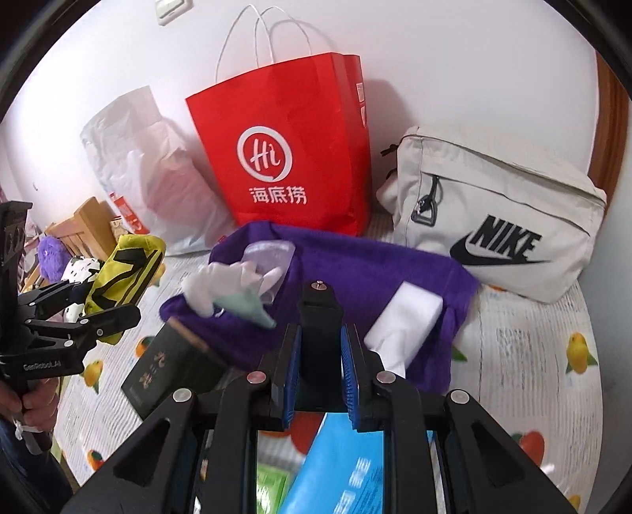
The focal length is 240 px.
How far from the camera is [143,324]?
1.080ft

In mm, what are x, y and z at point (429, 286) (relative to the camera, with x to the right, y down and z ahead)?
(135, 21, 281)

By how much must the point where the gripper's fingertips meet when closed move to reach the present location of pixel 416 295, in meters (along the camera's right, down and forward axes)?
(0.099, -0.008, 0.112)

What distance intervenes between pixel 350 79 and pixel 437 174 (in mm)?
158

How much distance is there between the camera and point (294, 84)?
211 millimetres

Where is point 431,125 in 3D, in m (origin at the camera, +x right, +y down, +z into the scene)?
(0.141, -0.183, 0.249)

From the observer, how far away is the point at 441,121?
0.993ft

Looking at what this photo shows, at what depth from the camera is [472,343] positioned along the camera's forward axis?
23.3 centimetres

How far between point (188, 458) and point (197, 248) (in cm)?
42.4

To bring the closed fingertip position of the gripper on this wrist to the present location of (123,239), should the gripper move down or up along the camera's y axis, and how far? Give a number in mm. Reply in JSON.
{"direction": "up", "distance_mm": 65}

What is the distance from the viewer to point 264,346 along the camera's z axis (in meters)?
0.27

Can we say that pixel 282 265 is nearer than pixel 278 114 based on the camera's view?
No

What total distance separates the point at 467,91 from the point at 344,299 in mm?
376

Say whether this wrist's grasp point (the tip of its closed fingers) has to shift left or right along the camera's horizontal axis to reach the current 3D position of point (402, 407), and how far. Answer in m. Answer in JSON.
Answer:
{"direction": "right", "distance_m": 0.023}

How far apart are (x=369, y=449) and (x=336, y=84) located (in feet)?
1.10

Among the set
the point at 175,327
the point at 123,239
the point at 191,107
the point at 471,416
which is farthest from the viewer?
the point at 191,107

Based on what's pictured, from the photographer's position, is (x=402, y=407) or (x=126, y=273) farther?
(x=126, y=273)

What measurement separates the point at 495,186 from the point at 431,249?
119 millimetres

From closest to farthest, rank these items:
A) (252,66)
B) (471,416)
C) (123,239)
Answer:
1. (471,416)
2. (123,239)
3. (252,66)

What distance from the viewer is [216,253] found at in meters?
0.35

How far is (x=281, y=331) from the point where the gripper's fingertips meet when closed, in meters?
0.17

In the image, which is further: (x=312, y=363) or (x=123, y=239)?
(x=123, y=239)

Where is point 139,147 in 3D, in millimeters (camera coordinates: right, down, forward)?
(-274, -183, 257)

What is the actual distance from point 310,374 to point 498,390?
8.98 inches

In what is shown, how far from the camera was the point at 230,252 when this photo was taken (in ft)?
1.21

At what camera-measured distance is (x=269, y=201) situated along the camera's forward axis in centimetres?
35.5

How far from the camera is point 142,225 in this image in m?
0.34
